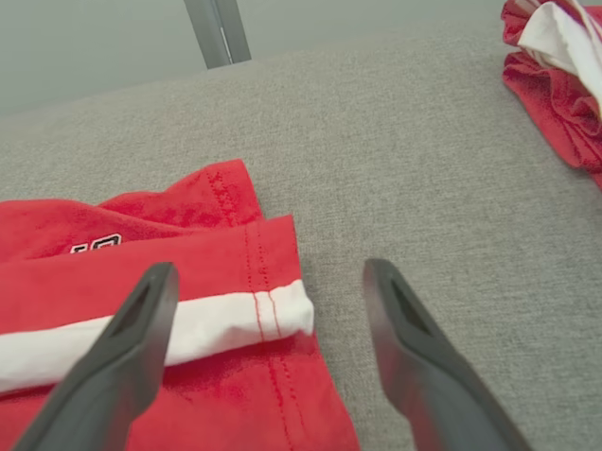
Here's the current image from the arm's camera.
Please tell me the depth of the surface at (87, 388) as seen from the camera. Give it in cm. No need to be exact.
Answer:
7cm.
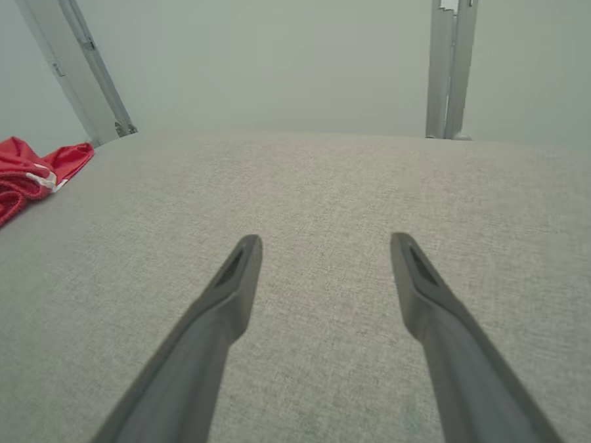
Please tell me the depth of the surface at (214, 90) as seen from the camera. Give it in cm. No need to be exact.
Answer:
82cm.
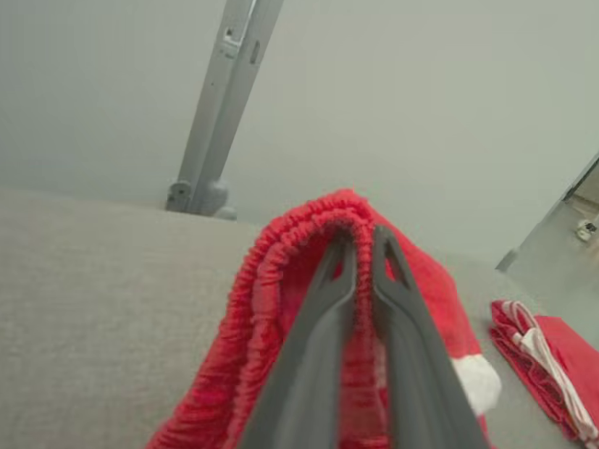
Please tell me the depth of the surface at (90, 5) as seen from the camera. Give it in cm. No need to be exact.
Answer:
42cm.
